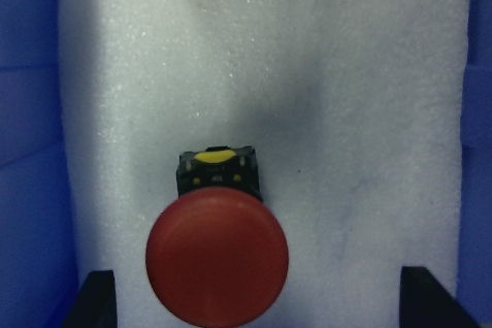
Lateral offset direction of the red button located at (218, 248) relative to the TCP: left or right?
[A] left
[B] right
A
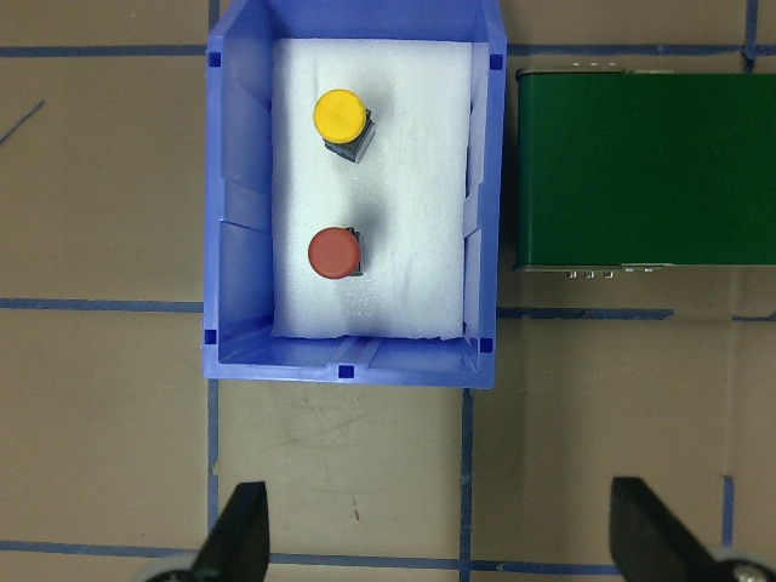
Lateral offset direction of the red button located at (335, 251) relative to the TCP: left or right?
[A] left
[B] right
A
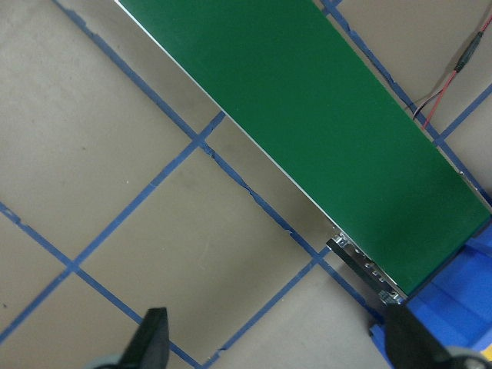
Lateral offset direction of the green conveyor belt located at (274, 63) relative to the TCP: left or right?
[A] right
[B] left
A
